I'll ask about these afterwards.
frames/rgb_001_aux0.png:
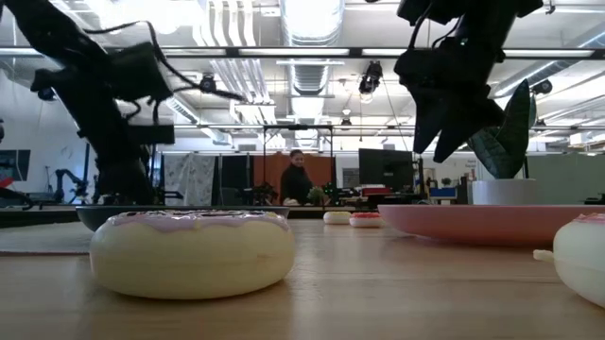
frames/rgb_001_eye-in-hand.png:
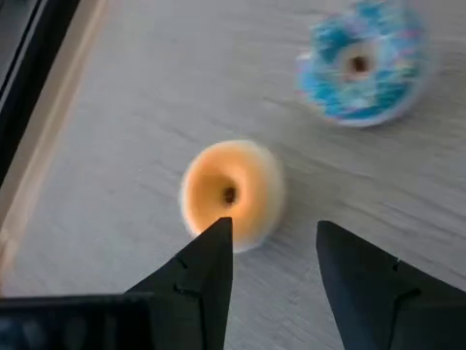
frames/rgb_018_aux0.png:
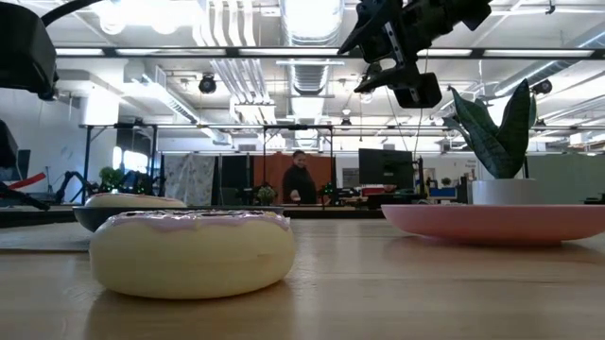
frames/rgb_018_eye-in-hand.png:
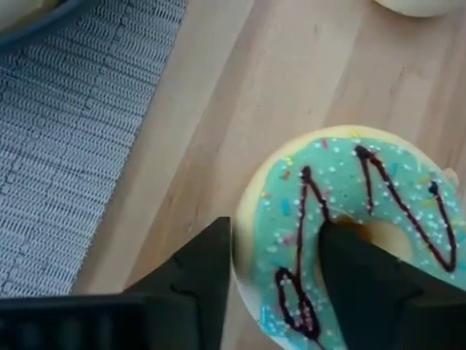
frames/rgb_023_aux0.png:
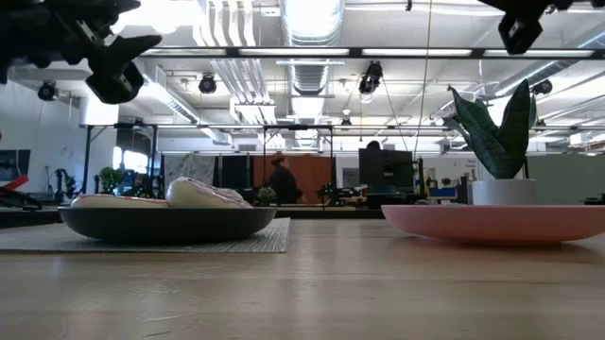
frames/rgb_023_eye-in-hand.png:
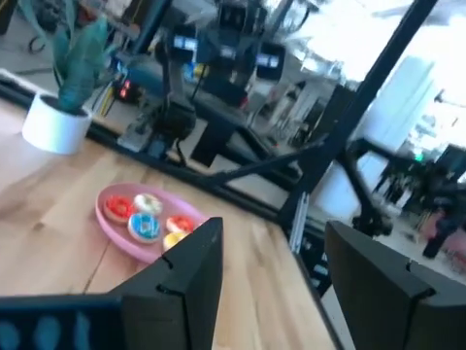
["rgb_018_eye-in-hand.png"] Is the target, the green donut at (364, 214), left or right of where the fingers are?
right
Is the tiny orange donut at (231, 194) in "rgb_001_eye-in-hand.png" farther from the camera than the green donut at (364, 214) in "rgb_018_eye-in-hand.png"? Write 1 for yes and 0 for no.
1
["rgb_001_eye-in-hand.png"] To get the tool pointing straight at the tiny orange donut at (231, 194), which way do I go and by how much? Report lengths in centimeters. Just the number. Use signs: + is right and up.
(-1.8, 0.3)
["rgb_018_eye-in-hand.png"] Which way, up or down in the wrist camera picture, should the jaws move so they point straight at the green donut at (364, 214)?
up
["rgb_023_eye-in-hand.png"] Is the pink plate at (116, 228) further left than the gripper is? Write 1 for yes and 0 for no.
1
